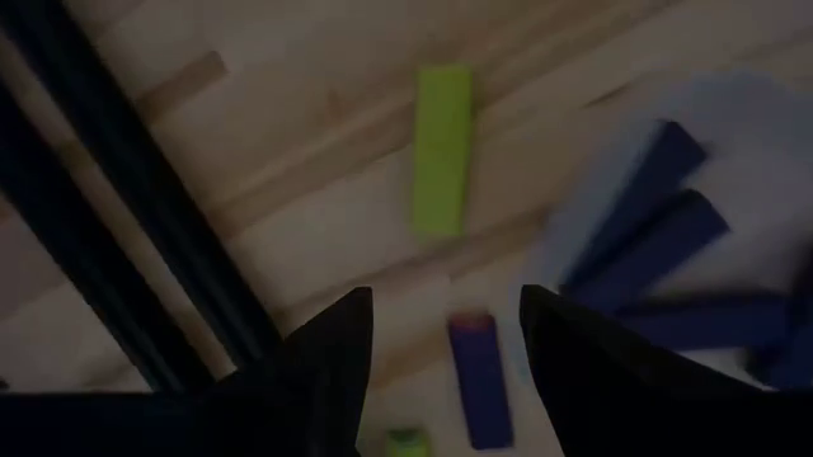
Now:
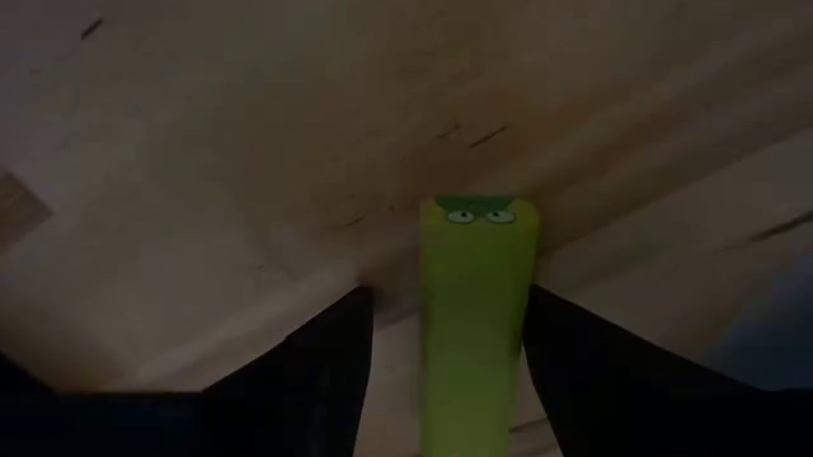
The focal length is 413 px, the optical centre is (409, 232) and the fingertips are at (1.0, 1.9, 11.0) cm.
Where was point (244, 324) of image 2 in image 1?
[314, 146]
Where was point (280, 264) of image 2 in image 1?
[337, 105]
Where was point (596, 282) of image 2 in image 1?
[506, 129]
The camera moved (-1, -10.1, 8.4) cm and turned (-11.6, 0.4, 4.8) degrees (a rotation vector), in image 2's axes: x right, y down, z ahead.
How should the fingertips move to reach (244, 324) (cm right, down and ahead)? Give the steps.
Match in image 1: (314, 146)
Lens distortion: small
With the camera's turn undone = (314, 146) rotated by (11.6, -0.4, -4.8) degrees = (294, 63)
Disparity in y = 63 − 324 = -261 px
Pixels from centre = 63 − 232 = -169 px
Depth = (focal length × move down − pixels from centre × move ahead) / disparity = (413 × (-10.1) − (-169) × 8.4) / (-261) = (-4171.3 − (-1419.6)) / (-261) = -2751.7 / (-261) = 10.5 cm
Right of the camera = (x − centre x) × depth / focal length = (244 − 409) × 10.5 / 413 = -4.2 cm
Down from the camera = (y − centre y) × depth / focal length = (324 − 232) × 10.5 / 413 = 2.3 cm
From the fingertips = (right, down, depth) − fingertips = (-4.2, 2.3, 10.5) − (1.0, 1.9, 11.0) = (-5.2, 0.4, -0.5) cm
Between the fingers? no
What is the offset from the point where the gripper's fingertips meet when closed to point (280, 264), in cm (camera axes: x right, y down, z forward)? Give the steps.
Match in image 1: (337, 105)
Lens distortion: small
With the camera's turn undone = (337, 105) rotated by (11.6, -0.4, -4.8) degrees = (313, 13)
Disparity in y = 13 − 264 = -251 px
Pixels from centre = 13 − 232 = -219 px
Depth = (focal length × move down − pixels from centre × move ahead) / disparity = (413 × (-10.1) − (-219) × 8.4) / (-251) = (-4171.3 − (-1839.6)) / (-251) = -2331.7 / (-251) = 9.3 cm
Right of the camera = (x − centre x) × depth / focal length = (280 − 409) × 9.3 / 413 = -2.9 cm
Down from the camera = (y − centre y) × depth / focal length = (264 − 232) × 9.3 / 413 = 0.7 cm
From the fingertips = (right, down, depth) − fingertips = (-2.9, 0.7, 9.3) − (1.0, 1.9, 11.0) = (-3.9, -1.2, -1.7) cm
Between the fingers? maybe
